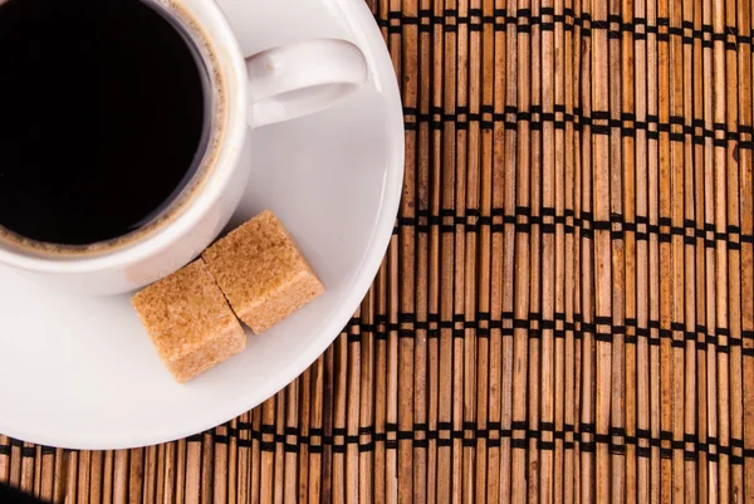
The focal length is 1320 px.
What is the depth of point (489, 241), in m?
0.373
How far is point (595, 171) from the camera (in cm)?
37.7
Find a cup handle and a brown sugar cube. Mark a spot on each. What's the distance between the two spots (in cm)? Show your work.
Cup handle: at (302, 79), depth ~ 28.8 cm
Brown sugar cube: at (190, 322), depth ~ 32.6 cm
Gap across the image ~ 6.3 cm
Depth gap = 32.6 - 28.8 = 3.8 cm
Straight-line distance = sqrt(gap across the image**2 + depth gap**2) = sqrt(6.3**2 + 3.8**2) = 7.4 cm
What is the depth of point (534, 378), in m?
0.371
